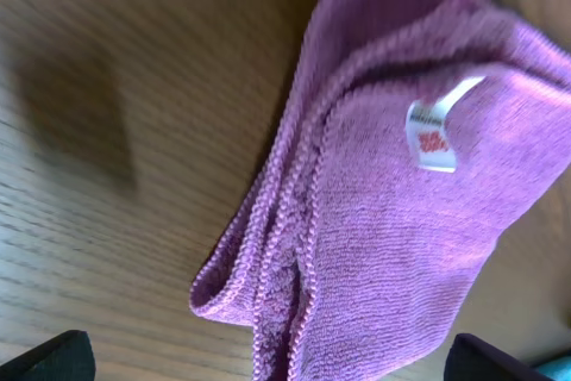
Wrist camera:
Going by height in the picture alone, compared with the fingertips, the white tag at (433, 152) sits higher.
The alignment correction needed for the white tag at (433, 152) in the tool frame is 7 cm to the right and 3 cm up.
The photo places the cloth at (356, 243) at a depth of 15 cm.
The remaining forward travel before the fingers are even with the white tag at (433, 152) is 8 cm.
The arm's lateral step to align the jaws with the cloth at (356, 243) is 4 cm to the right.
